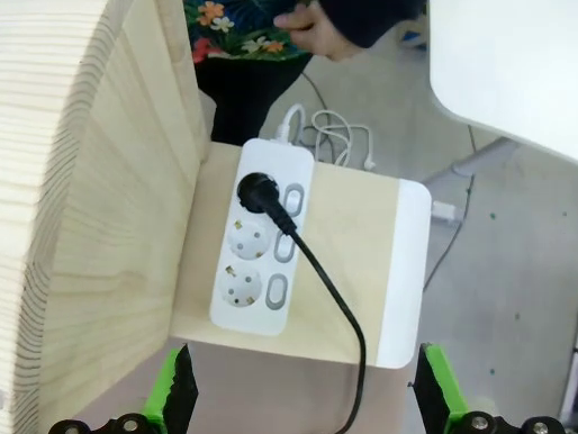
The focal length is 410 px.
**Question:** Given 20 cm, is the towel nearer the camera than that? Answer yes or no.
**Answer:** towel not visible

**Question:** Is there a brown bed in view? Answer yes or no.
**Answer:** no

**Question:** Where in the image can you see a power strip?
**Answer:** <258, 246>

**Question:** In the actual world, point <72, 324> is how far from point <123, 250>?
**Answer:** 6.4 cm

**Question:** Looking at this photo, what's the depth of point <304, 119>?
**Answer:** 134.3 cm

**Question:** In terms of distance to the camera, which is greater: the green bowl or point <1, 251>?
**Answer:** not in the image

